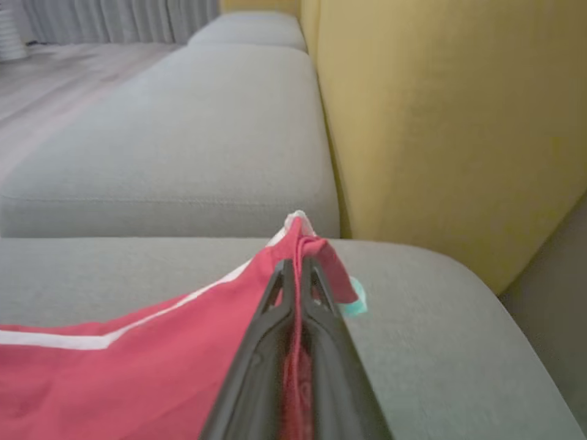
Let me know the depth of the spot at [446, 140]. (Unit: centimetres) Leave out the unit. 35.8
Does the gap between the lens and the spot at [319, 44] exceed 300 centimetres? Nope.
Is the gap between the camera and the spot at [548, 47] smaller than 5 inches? Nope.
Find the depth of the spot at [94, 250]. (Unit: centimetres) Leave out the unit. 31.3
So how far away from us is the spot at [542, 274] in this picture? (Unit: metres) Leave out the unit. 0.491
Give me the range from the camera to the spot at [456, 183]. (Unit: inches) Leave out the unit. 15.3
